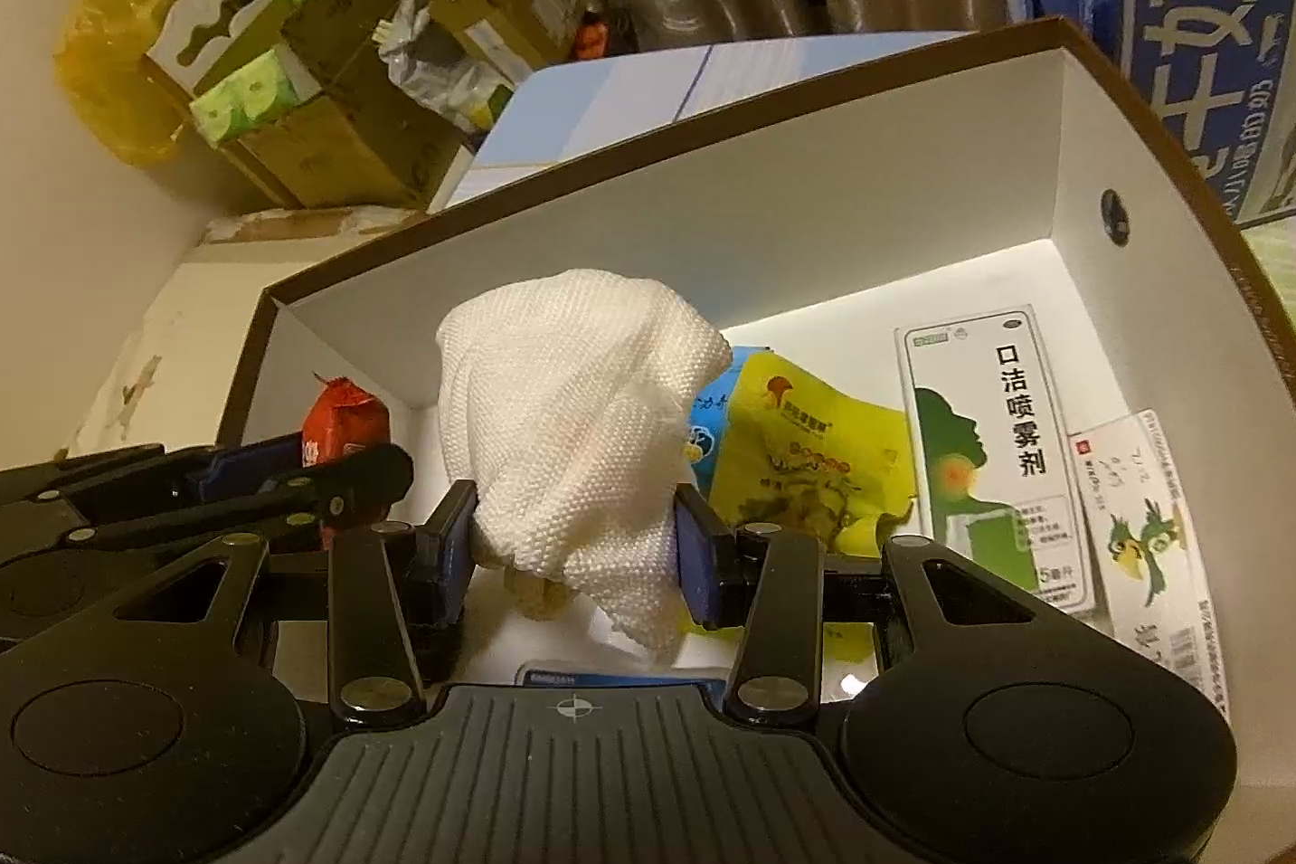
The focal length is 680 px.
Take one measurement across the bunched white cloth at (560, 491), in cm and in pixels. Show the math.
Real span ~ 7.8 cm
Edges: (540, 619), (596, 269)
Span in the image = sqrt((596 - 540)**2 + (619 - 269)**2) = 354 px
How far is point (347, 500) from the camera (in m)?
0.186
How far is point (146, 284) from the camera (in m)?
1.383
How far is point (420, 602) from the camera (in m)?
0.096
